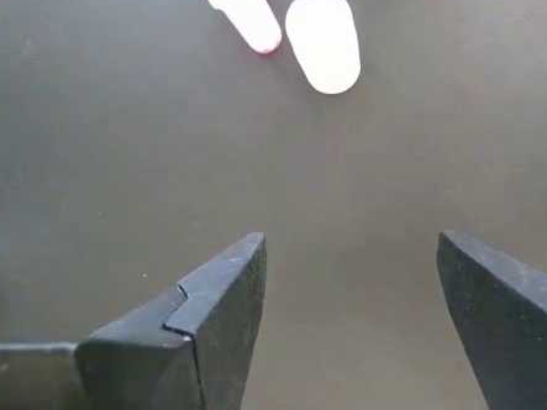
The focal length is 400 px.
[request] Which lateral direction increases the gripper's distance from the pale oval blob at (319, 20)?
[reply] Right.
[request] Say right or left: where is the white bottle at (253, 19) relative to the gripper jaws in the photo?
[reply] Left.
